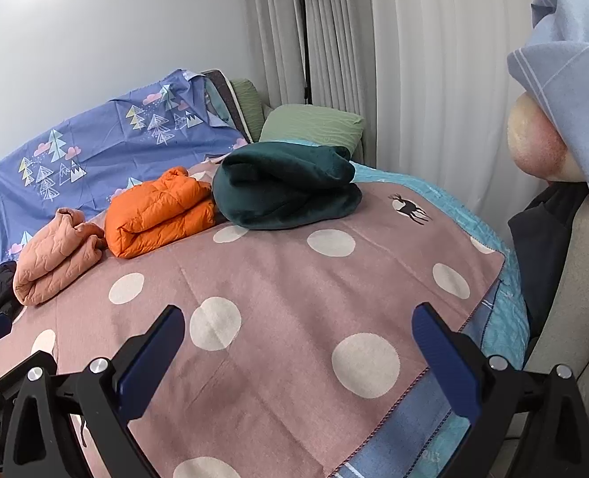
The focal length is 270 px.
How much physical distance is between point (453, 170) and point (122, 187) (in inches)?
49.13

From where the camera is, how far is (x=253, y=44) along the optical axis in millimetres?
1260

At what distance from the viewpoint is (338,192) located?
422 mm

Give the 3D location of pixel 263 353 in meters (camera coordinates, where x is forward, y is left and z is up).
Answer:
(0.256, 0.032, -0.116)

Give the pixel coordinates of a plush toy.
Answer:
[536, 148]

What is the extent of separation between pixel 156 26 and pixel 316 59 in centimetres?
88.1

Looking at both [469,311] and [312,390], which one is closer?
[312,390]

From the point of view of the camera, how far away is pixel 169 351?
9.2cm

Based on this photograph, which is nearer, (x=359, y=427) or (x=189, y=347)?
(x=359, y=427)

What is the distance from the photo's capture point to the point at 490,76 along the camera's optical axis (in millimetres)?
480

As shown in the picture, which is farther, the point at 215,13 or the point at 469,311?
the point at 215,13

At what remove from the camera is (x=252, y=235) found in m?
0.423

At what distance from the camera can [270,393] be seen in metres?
0.223

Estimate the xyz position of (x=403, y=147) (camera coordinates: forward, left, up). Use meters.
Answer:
(0.880, -0.390, 0.326)

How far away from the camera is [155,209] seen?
0.443 metres

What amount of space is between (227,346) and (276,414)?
9.4 cm

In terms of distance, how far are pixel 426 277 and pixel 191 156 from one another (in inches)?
42.40

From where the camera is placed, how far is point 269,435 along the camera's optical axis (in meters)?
0.191
